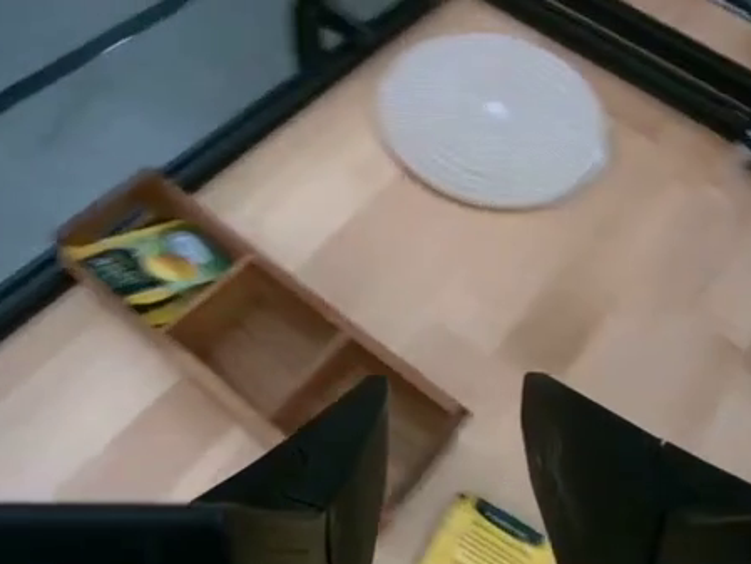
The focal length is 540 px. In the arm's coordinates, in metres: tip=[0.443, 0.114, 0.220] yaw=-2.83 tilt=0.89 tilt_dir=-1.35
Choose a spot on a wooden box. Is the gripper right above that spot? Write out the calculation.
Wooden box: pixel (263, 342)
Where the gripper would land: (383, 544)
Offset right in the image ≈ -0.081 m
Offset up in the image ≈ 0.115 m
Image right, in the arm's axes = (cos(yaw), sin(yaw)) = (cos(-2.83), sin(-2.83)) = (-0.952, -0.307)
Image up, in the arm's axes = (-sin(yaw), cos(yaw)) = (0.307, -0.952)
Move = offset right × image right + offset up × image up = -0.081 × (-0.952, -0.307) + 0.115 × (0.307, -0.952) = (0.112, -0.085) m
Target = tip + move = (0.443, 0.114) + (0.112, -0.085) = (0.555, 0.029) m
Length of the move = √(0.112² + (-0.085)²) = 0.141 m
Lined up (within 0.02 m)? 0.141 ≥ 0.02, so no
